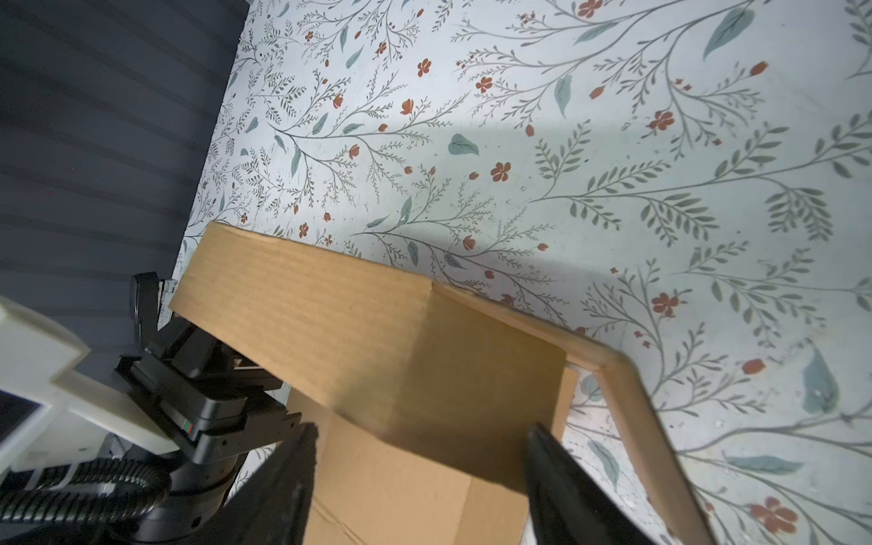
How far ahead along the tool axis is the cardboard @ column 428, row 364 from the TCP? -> About 0.012m.
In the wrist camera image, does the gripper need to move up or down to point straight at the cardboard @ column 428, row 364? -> The answer is up.
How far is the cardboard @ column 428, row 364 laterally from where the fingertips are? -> 0.004m right, roughly.
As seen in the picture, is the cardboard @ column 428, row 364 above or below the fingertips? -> In the picture, the cardboard @ column 428, row 364 is above the fingertips.
